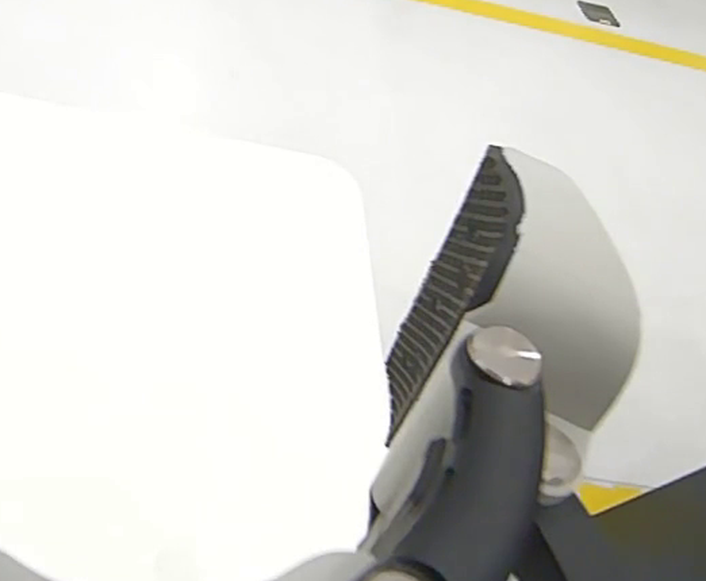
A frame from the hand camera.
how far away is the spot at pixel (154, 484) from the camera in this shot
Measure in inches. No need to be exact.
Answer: Relative to the camera, the spot at pixel (154, 484) sits at a depth of 12 inches.
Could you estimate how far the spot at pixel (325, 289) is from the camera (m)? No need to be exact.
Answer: The distance between the lens and the spot at pixel (325, 289) is 0.39 meters.
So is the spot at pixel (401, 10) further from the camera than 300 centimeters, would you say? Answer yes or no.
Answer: no
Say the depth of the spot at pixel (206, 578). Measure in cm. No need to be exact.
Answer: The camera is separated from the spot at pixel (206, 578) by 29 centimeters.
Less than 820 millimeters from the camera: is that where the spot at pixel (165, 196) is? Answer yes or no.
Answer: yes
